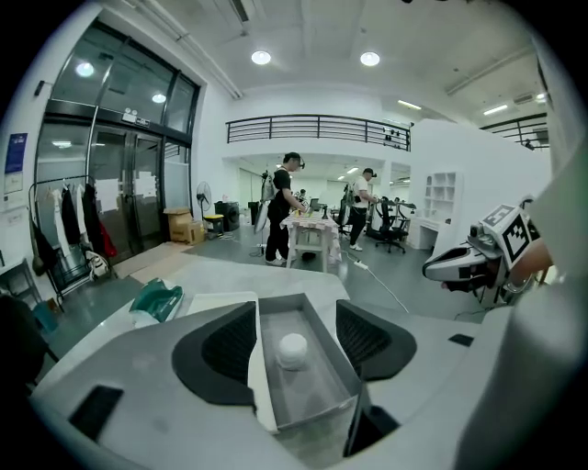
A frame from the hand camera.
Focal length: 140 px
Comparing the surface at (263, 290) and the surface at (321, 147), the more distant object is the surface at (321, 147).
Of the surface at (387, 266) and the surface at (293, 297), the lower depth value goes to the surface at (293, 297).
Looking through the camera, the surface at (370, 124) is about 3.32 meters away.
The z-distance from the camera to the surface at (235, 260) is 2.10 meters.
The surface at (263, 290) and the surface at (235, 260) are 1.93 meters apart.
